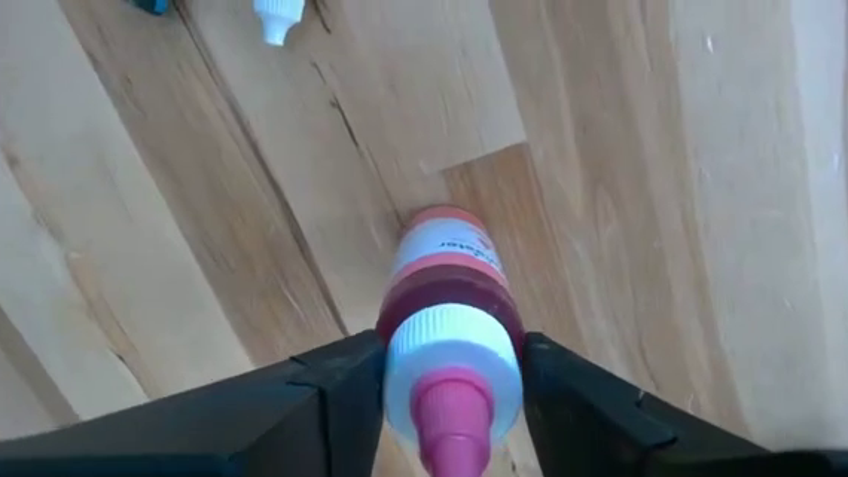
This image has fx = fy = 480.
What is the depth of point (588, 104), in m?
0.160
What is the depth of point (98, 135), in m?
0.167
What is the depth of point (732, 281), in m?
0.178
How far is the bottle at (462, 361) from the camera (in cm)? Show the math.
Actual size ≈ 2.4 cm
Opposite edges: (387, 361), (516, 361)
Apparent size = 516 − 387 = 129 px
Distance = focal length × actual size / apparent size = 480 × 2.4 / 129 = 8.9 cm
